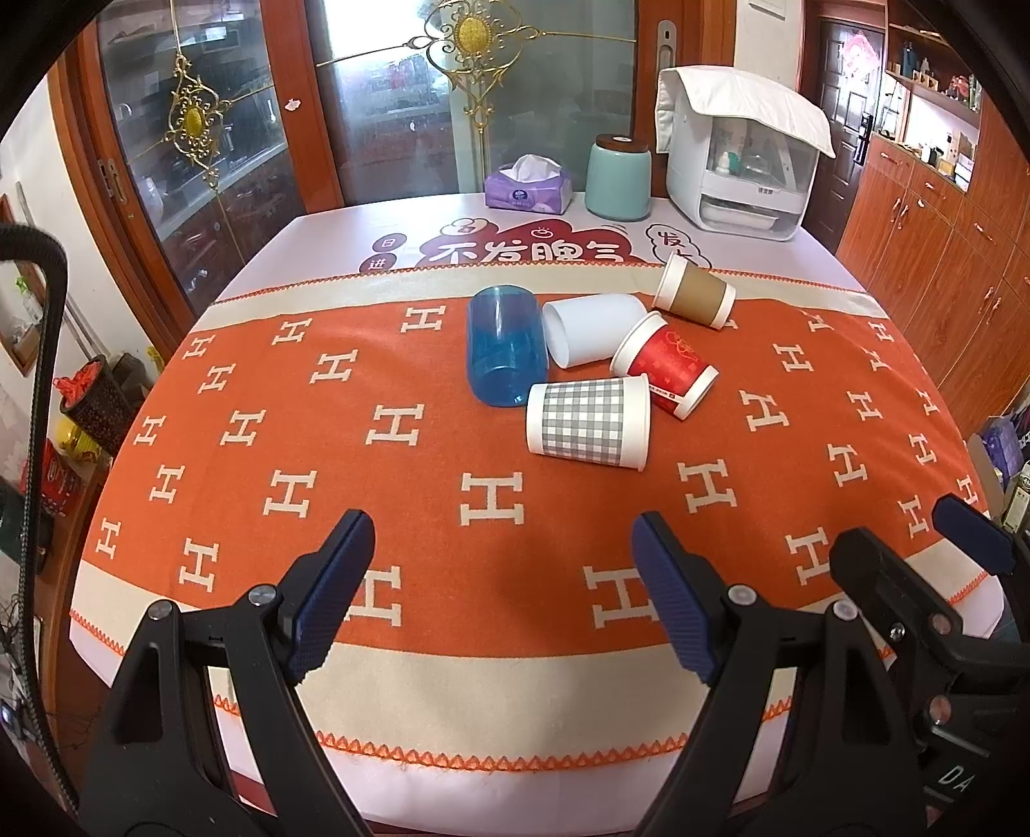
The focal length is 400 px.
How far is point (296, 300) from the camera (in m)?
0.494
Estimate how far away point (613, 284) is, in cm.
47.4
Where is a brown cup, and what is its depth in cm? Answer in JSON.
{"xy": [696, 300], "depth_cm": 38.9}
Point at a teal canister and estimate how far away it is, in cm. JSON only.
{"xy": [618, 178], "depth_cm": 54.7}
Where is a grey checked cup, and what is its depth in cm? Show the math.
Location: (589, 422)
Endpoints: (526, 418), (650, 423)
Apparent size = sqrt((650 - 526)^2 + (423 - 418)^2) = 124 px
True size: about 8.9 cm
Depth = focal length * true size / apparent size = 400 * 8.9 / 124 = 28.7 cm
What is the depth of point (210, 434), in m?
0.348
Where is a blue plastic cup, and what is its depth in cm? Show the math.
Location: (506, 348)
Endpoints: (467, 346), (546, 346)
Apparent size = 546 - 467 = 79 px
True size: about 6.8 cm
Depth = focal length * true size / apparent size = 400 * 6.8 / 79 = 34.4 cm
